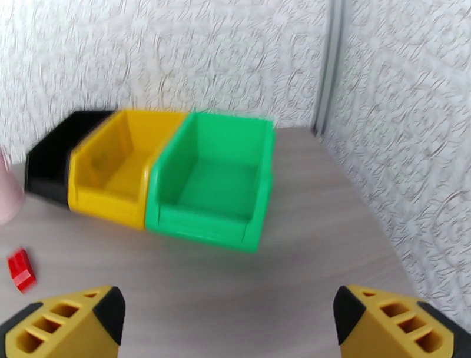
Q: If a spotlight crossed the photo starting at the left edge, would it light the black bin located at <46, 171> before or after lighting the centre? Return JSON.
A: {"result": "before"}
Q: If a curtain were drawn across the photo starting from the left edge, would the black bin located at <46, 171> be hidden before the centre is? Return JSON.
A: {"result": "yes"}
